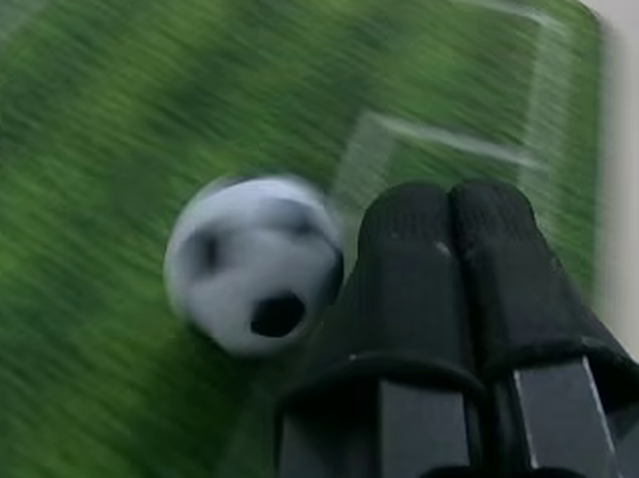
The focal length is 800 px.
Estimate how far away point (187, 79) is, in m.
0.138
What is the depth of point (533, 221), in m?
0.090
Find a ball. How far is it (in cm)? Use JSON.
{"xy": [256, 252], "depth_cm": 10.1}
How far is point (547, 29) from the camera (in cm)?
16.0
